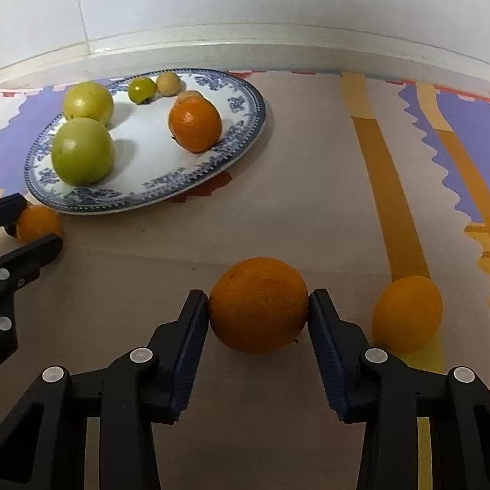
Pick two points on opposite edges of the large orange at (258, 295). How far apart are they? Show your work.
Actual span ≈ 3.7 cm
Opposite edges: (258, 256), (258, 353)
Span in the image = 353 − 256 = 97 px
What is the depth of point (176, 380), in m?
0.070
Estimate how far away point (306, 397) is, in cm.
11.5
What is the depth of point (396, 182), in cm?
20.5
